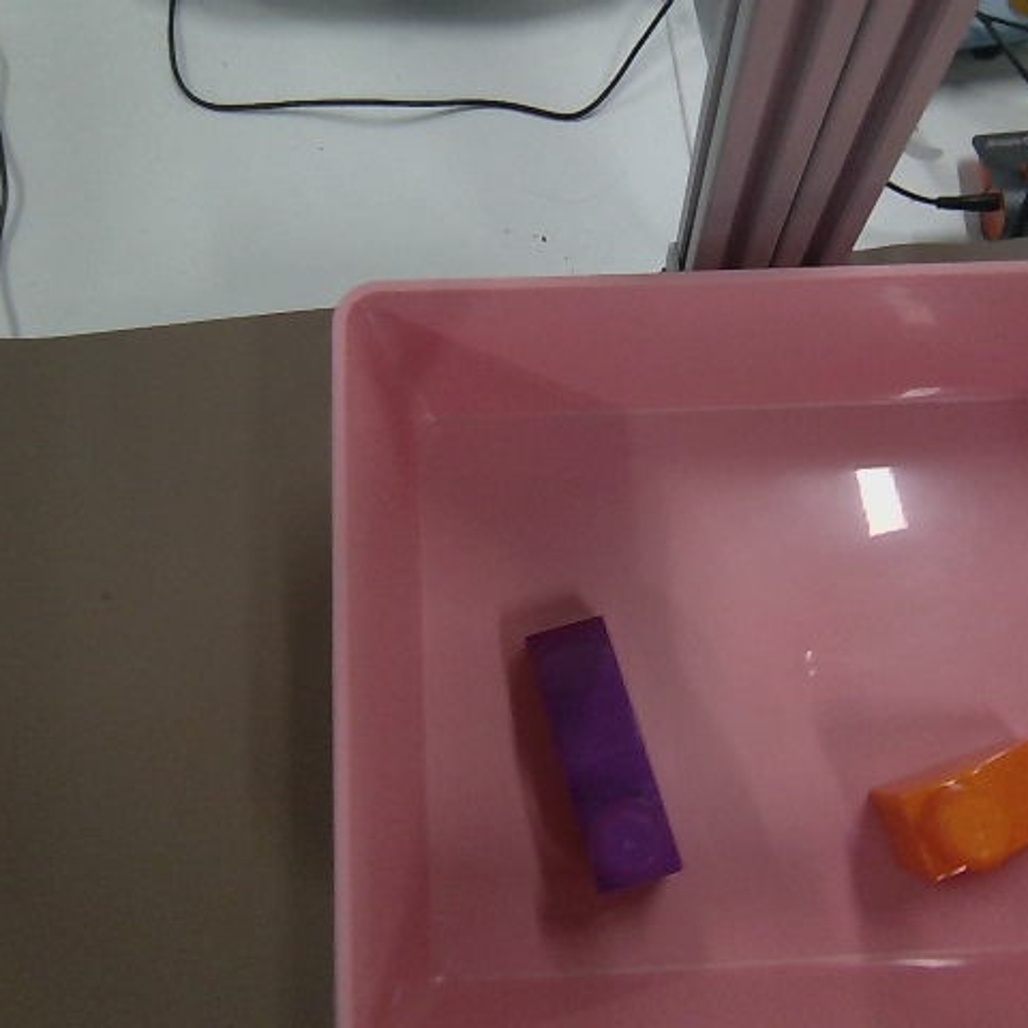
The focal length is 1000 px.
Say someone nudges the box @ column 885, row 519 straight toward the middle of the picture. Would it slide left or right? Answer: Left.
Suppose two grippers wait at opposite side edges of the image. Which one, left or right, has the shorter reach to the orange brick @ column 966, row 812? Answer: Right.
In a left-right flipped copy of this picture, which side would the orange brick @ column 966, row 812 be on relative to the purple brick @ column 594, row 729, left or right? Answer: Left.
